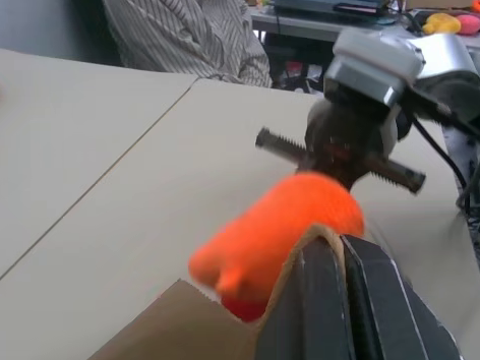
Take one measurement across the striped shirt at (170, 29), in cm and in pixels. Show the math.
Real span ≈ 36.2 cm
Edge pixels: (111, 29), (251, 29)
Apparent span = 251 - 111 = 140 px
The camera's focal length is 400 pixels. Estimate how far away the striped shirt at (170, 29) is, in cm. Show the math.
Distance = focal length * real span / apparent span = 400 * 36.2 / 140 = 103.4 cm
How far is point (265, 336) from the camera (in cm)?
6.6
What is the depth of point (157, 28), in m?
0.962
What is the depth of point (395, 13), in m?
1.126
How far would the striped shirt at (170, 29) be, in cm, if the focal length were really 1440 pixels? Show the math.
Distance = focal length * real span / apparent span = 1440 * 36.2 / 140 = 372.3 cm
